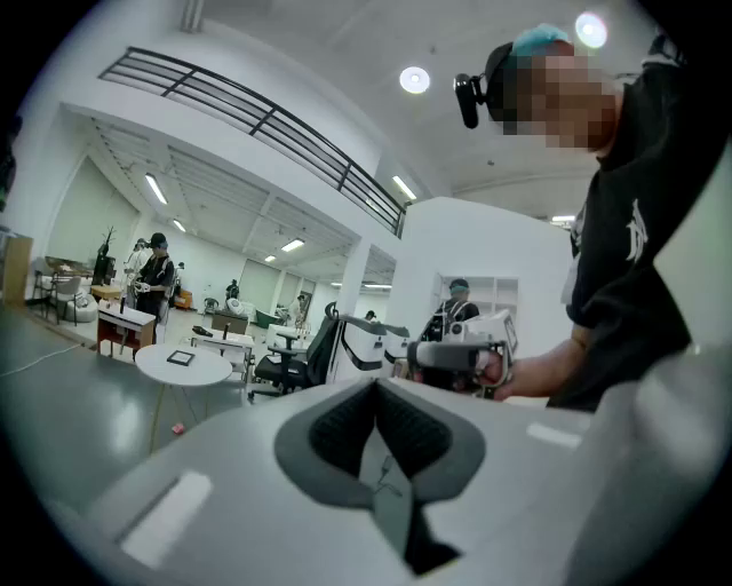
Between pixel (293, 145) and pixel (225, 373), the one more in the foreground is pixel (225, 373).
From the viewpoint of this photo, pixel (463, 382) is 0.19 meters away.
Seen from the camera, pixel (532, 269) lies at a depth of 1.81 meters.
